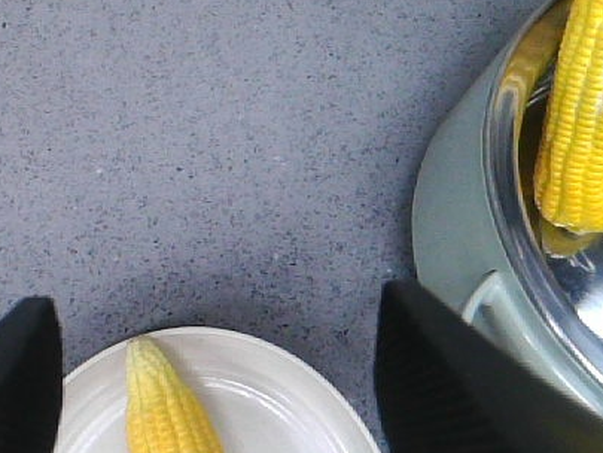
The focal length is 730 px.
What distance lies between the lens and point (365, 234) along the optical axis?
440 mm

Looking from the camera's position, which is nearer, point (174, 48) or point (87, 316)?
point (87, 316)

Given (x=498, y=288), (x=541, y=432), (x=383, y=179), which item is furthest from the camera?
(x=383, y=179)

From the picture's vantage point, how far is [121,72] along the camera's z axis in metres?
0.45

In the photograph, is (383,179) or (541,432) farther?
(383,179)

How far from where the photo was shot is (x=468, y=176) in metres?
0.34

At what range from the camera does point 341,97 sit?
465mm

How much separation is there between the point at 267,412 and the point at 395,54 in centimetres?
23.8

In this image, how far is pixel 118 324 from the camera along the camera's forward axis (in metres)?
0.41

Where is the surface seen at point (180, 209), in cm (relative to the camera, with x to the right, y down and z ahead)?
(-7.1, -1.0, 43.1)

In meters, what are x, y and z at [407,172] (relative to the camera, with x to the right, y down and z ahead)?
(0.064, -0.033, 0.454)

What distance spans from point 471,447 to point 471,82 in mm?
411

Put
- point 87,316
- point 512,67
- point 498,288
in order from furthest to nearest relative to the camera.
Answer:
point 87,316 > point 512,67 > point 498,288

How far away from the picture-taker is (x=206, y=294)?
41.8 centimetres

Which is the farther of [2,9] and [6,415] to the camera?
[2,9]

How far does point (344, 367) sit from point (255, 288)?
2.53 inches

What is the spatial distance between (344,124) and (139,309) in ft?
0.55

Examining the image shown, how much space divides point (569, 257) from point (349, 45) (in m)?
0.18

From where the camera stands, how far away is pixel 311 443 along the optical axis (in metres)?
0.39

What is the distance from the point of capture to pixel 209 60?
1.520 ft

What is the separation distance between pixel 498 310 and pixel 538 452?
0.24 m

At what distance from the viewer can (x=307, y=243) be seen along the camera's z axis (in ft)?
1.42

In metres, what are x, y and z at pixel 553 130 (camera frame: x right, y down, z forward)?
(0.117, -0.046, 0.359)
